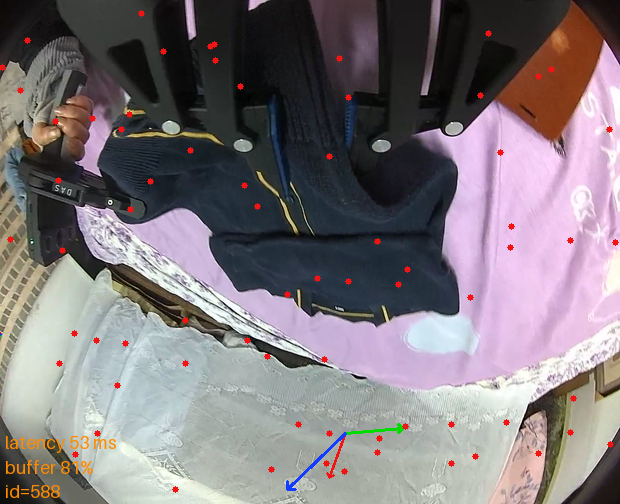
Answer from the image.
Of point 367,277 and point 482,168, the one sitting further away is point 367,277.
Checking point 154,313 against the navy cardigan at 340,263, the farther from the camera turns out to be point 154,313.
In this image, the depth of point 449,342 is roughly 37cm.
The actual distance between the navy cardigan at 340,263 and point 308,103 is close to 21cm.
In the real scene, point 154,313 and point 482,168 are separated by 95cm, point to point.
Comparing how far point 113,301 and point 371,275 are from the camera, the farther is point 113,301.
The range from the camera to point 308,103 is 8cm.
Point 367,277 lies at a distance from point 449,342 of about 25cm.
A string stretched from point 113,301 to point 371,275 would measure 105cm.
